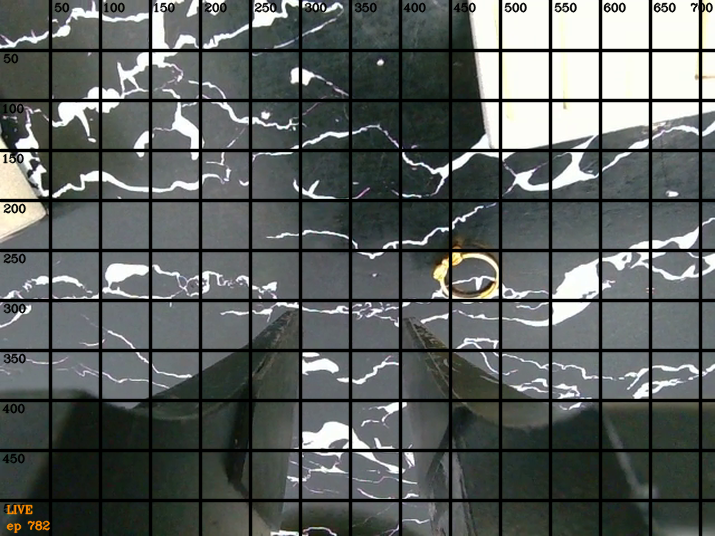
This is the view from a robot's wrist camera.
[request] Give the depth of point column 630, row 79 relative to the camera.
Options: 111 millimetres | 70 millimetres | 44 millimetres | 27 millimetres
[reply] 111 millimetres
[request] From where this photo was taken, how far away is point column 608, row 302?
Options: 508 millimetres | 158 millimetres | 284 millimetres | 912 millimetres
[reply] 158 millimetres
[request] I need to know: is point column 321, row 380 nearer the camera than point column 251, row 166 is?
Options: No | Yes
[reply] No
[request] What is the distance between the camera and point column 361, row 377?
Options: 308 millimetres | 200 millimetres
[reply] 200 millimetres
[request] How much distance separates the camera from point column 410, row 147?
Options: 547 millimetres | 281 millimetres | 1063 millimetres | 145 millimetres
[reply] 145 millimetres
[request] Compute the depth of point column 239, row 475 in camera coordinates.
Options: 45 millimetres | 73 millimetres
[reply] 73 millimetres
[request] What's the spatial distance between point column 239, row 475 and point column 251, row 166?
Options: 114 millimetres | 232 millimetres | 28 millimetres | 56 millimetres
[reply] 114 millimetres
